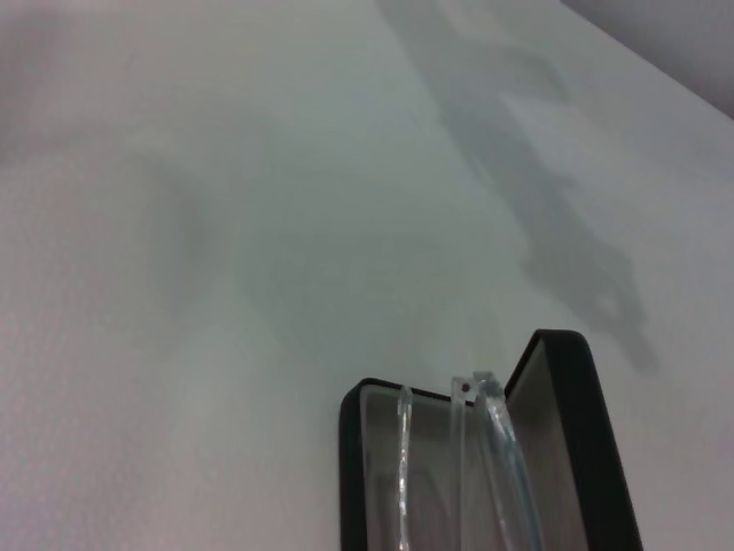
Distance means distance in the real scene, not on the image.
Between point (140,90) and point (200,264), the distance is 8.6 centimetres.
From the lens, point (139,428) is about 22.3 centimetres away.
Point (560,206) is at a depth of 42.8 centimetres.
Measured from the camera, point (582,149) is 48.2 centimetres away.
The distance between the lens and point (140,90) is 29.5 centimetres.
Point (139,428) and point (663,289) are 33.6 centimetres apart.
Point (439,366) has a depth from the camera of 30.5 centimetres.
